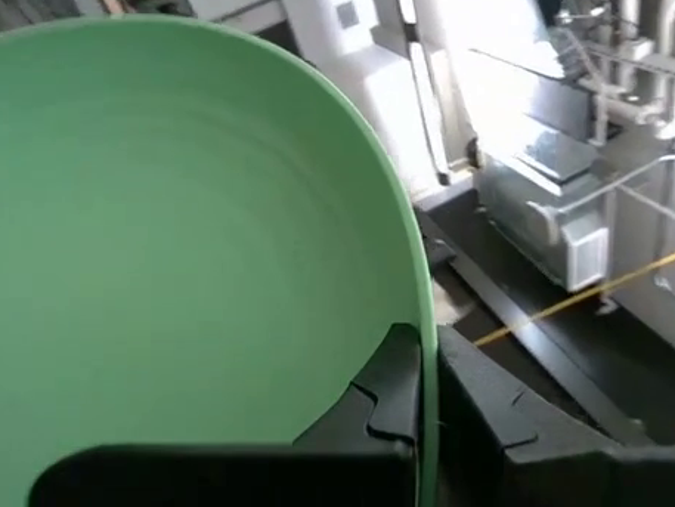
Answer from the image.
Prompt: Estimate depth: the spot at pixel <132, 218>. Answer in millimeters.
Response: 178 mm

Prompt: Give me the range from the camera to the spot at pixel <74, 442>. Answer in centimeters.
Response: 16.8 cm

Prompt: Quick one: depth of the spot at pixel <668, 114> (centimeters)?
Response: 224.5 cm

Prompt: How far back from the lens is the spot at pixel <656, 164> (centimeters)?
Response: 268.8 cm

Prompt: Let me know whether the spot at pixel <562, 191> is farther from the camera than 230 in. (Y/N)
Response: N

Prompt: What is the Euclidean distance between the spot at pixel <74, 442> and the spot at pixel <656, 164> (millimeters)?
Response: 3253 mm

